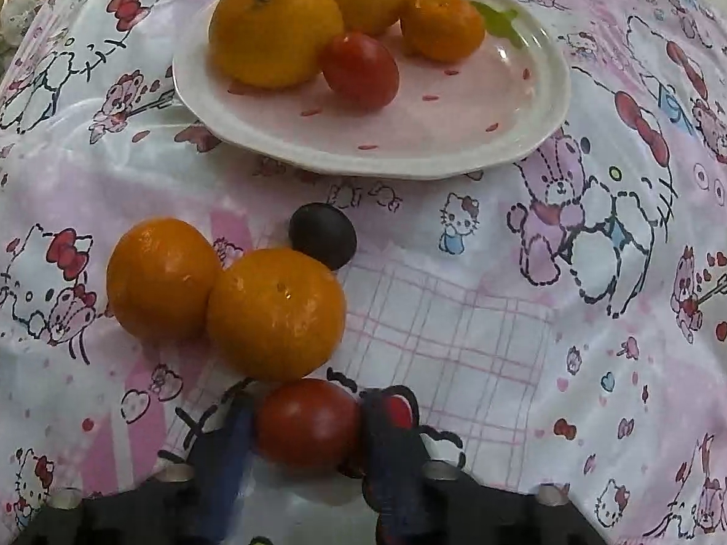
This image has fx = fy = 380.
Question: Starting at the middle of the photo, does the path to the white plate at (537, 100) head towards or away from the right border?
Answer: towards

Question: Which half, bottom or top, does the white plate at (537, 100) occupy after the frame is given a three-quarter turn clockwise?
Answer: top

